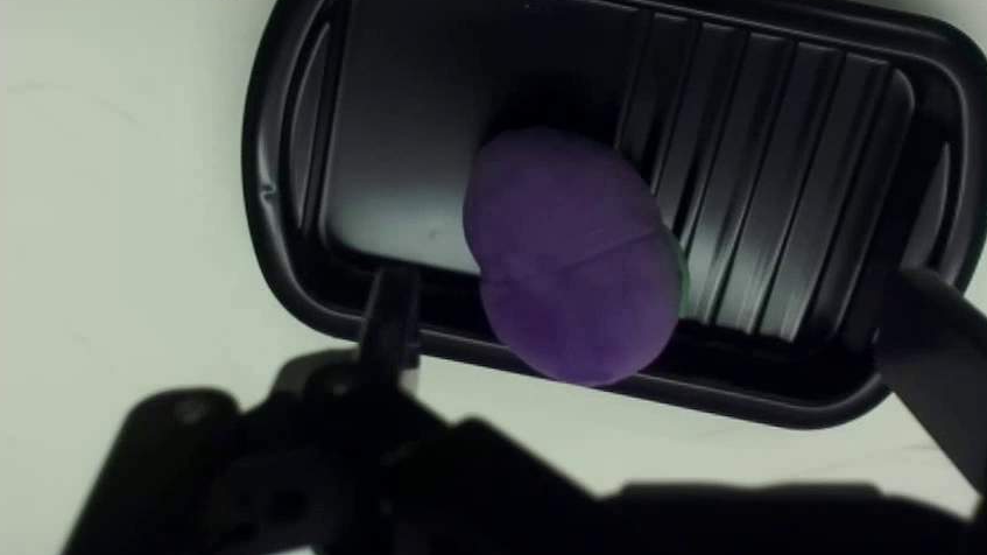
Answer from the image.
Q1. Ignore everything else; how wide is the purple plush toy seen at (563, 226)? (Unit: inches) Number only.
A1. 2.5

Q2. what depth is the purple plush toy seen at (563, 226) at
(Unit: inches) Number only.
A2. 10.7

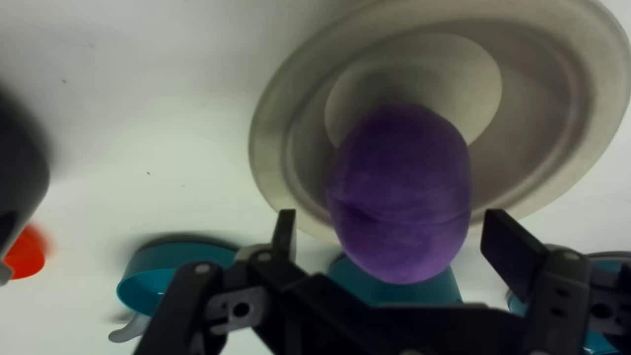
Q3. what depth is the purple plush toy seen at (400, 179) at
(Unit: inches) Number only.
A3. 5.6

